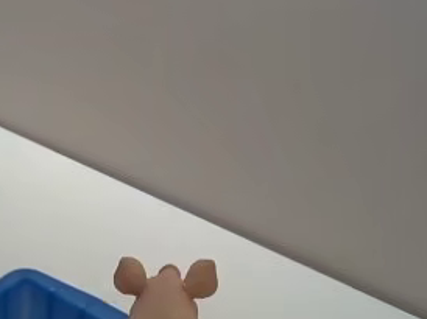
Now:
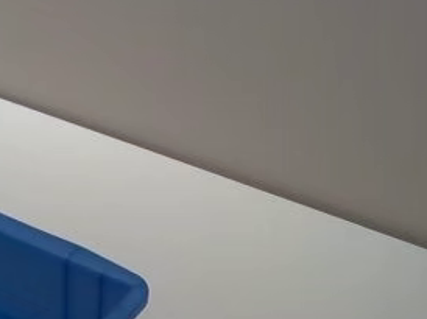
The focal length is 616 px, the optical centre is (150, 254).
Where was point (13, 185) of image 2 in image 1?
[101, 261]
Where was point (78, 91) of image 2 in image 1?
[164, 165]
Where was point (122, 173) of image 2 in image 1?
[208, 255]
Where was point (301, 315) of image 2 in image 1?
out of view
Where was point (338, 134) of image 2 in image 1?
out of view
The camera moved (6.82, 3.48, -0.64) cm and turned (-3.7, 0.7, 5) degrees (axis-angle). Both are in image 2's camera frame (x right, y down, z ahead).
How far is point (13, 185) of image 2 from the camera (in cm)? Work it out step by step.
Same point in image 1: (101, 261)
Lens distortion: small
Without the rotation = (101, 261) rotated by (3.7, -0.7, -5) degrees = (92, 226)
Shift in x = 92 - 13 = 79 px
Pixels from centre = 92 - 150 = -58 px
Depth = (focal length · move right - pixels from centre · move ahead) / shift = (616 · 6.82 - (-58) · (-0.64)) / 79 = (4201.12 - 37.12) / 79 = 4164 / 79 = 52.7 cm
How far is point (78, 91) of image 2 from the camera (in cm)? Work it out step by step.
Same point in image 1: (164, 165)
Lens distortion: small
Without the rotation = (164, 165) rotated by (3.7, -0.7, -5) degrees = (147, 123)
Shift in x = 147 - 78 = 69 px
Pixels from centre = 147 - 150 = -3 px
Depth = (focal length · move right - pixels from centre · move ahead) / shift = (616 · 6.82 - (-3) · (-0.64)) / 69 = (4201.12 - 1.92) / 69 = 4199.2 / 69 = 60.9 cm
